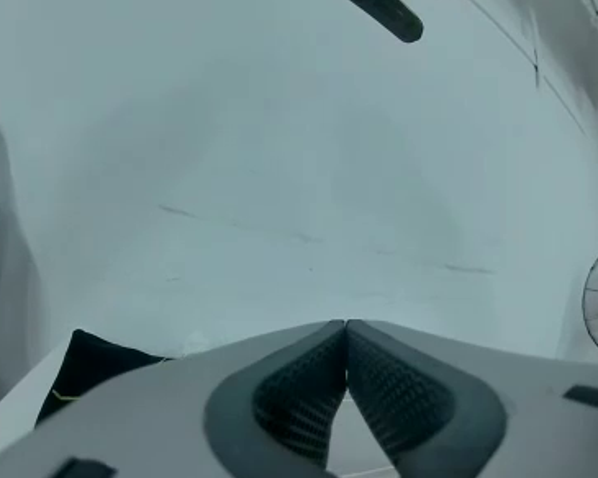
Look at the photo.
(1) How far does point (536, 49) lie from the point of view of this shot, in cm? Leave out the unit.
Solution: 68.7
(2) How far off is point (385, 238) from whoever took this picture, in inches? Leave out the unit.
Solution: 22.9
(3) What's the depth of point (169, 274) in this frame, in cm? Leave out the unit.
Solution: 46.6
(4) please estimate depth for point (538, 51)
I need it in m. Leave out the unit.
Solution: 0.692
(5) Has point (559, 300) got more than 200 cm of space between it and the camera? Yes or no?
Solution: No.
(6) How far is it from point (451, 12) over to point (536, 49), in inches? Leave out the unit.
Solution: 29.9
